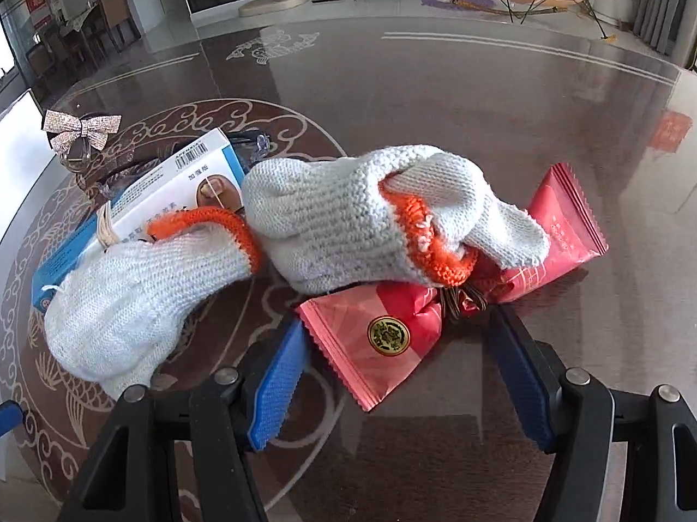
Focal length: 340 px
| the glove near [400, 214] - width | 38 mm |
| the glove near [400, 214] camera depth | 87 mm |
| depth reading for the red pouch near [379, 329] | 98 mm |
